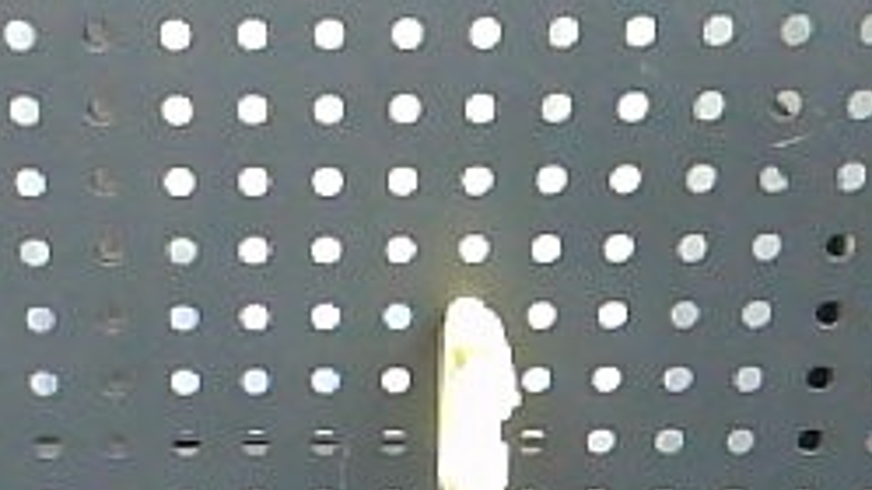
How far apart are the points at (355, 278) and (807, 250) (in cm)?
9.8
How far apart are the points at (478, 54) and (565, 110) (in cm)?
2.3
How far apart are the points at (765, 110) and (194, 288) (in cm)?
12.7
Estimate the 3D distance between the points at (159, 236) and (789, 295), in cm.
13.8
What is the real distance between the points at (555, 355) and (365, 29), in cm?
8.5
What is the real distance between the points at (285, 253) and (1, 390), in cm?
7.1
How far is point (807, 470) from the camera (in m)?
0.397
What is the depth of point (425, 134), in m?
0.361
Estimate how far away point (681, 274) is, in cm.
37.3
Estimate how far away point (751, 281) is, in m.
0.374
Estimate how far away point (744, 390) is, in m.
0.387
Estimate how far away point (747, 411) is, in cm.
38.9
